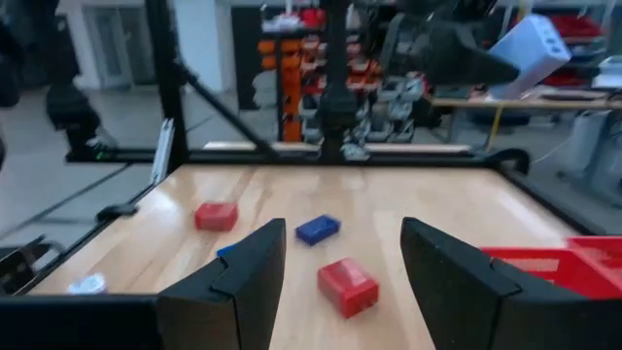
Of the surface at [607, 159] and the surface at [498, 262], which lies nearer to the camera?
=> the surface at [498, 262]
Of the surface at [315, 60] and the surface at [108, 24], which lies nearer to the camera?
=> the surface at [315, 60]
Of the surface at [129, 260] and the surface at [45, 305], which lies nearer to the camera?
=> the surface at [45, 305]
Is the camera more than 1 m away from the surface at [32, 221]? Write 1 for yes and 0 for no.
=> 1
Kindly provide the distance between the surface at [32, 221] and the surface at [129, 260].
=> roughly 2.31 m
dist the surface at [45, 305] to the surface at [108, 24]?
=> roughly 5.98 m
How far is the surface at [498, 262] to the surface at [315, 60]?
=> roughly 2.48 m
